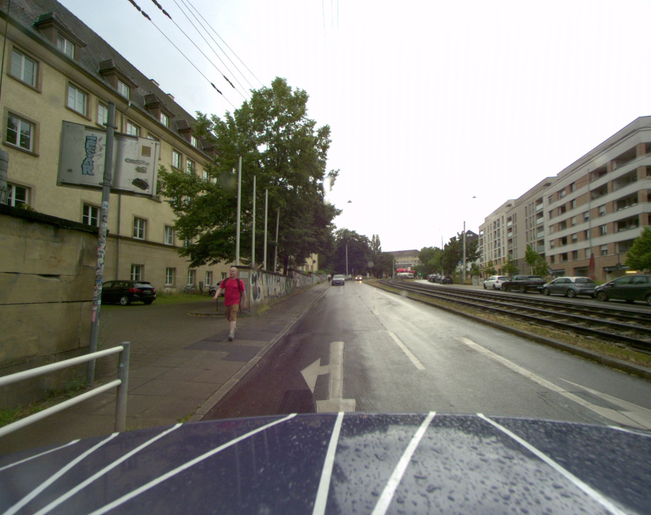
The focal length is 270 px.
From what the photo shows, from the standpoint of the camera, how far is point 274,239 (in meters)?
18.2

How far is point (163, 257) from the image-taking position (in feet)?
84.3

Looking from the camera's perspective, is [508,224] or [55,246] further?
[508,224]

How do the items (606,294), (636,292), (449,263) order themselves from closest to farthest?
(636,292) < (606,294) < (449,263)

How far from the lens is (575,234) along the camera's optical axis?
143 feet

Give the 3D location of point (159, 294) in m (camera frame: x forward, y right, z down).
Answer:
(24.03, -14.18, 3.27)

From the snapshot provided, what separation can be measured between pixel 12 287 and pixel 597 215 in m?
56.7

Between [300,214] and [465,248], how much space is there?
3684cm

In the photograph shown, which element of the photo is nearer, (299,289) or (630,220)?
(299,289)

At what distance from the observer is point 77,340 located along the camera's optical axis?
370 centimetres

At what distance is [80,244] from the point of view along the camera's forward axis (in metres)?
3.80

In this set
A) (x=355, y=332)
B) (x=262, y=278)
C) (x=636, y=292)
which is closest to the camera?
(x=355, y=332)

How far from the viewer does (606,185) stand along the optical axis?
125ft

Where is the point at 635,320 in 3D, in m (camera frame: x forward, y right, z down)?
(8.84, 11.11, 2.22)

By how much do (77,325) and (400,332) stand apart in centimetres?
671

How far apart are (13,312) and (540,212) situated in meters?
72.2

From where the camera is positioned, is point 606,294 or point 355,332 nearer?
point 355,332

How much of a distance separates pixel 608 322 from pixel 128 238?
28.7m

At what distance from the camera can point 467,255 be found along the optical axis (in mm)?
45690

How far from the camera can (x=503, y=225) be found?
7305 centimetres

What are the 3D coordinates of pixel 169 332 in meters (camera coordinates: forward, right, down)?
(8.06, -4.52, 2.22)

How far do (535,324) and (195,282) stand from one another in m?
29.8

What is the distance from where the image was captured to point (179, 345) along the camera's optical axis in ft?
21.5
